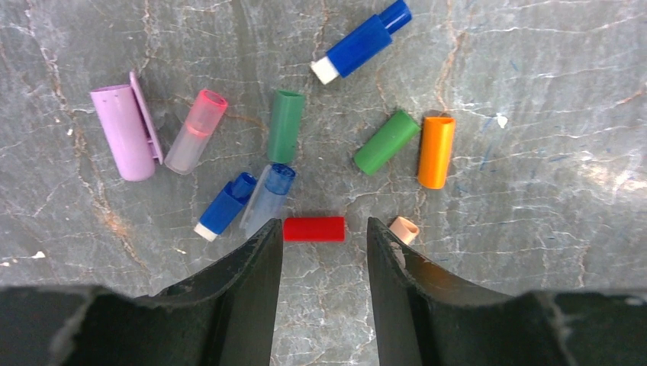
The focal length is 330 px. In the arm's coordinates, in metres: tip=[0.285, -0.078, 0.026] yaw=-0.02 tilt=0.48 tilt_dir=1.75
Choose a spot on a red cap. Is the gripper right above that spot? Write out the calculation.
Red cap: pixel (313, 229)
Going straight down, the gripper lands at: (328, 207)
Gap right in the image ≈ -0.006 m
Gap up in the image ≈ -0.009 m
Image right, in the arm's axes = (cos(yaw), sin(yaw)) = (cos(-0.02), sin(-0.02)) = (1.000, -0.020)
Image up, in the arm's axes = (-sin(yaw), cos(yaw)) = (0.020, 1.000)
Move = gap right × image right + gap up × image up = -0.006 × (1.000, -0.020) + (-0.009) × (0.020, 1.000) = (-0.006, -0.009) m
Goal = tip + move = (0.285, -0.078) + (-0.006, -0.009) = (0.279, -0.087) m
Distance to move = √((-0.006)² + (-0.009)²) = 0.011 m
Lined up (within 0.02 m)? 0.011 < 0.02, so yes
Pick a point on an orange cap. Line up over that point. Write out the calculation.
Orange cap: pixel (436, 151)
Going straight down, the gripper lands at: (328, 207)
Gap right in the image ≈ 0.047 m
Gap up in the image ≈ 0.033 m
Image right, in the arm's axes = (cos(yaw), sin(yaw)) = (cos(-0.02), sin(-0.02)) = (1.000, -0.020)
Image up, in the arm's axes = (-sin(yaw), cos(yaw)) = (0.020, 1.000)
Move = gap right × image right + gap up × image up = 0.047 × (1.000, -0.020) + 0.033 × (0.020, 1.000) = (0.048, 0.032) m
Goal = tip + move = (0.285, -0.078) + (0.048, 0.032) = (0.333, -0.046) m
Distance to move = √(0.048² + 0.032²) = 0.058 m
Lined up before the move (within 0.02 m)? 0.058 ≥ 0.02, so no
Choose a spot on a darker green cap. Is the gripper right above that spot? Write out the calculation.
Darker green cap: pixel (284, 126)
Going straight down, the gripper lands at: (328, 207)
Gap right in the image ≈ -0.017 m
Gap up in the image ≈ 0.044 m
Image right, in the arm's axes = (cos(yaw), sin(yaw)) = (cos(-0.02), sin(-0.02)) = (1.000, -0.020)
Image up, in the arm's axes = (-sin(yaw), cos(yaw)) = (0.020, 1.000)
Move = gap right × image right + gap up × image up = -0.017 × (1.000, -0.020) + 0.044 × (0.020, 1.000) = (-0.016, 0.044) m
Goal = tip + move = (0.285, -0.078) + (-0.016, 0.044) = (0.269, -0.034) m
Distance to move = √((-0.016)² + 0.044²) = 0.047 m
Lined up (within 0.02 m)? 0.047 ≥ 0.02, so no
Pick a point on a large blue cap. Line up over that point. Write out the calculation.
Large blue cap: pixel (360, 44)
Going straight down, the gripper lands at: (328, 207)
Gap right in the image ≈ 0.013 m
Gap up in the image ≈ 0.075 m
Image right, in the arm's axes = (cos(yaw), sin(yaw)) = (cos(-0.02), sin(-0.02)) = (1.000, -0.020)
Image up, in the arm's axes = (-sin(yaw), cos(yaw)) = (0.020, 1.000)
Move = gap right × image right + gap up × image up = 0.013 × (1.000, -0.020) + 0.075 × (0.020, 1.000) = (0.014, 0.075) m
Goal = tip + move = (0.285, -0.078) + (0.014, 0.075) = (0.299, -0.003) m
Distance to move = √(0.014² + 0.075²) = 0.076 m
Lined up before the move (within 0.02 m)? 0.076 ≥ 0.02, so no
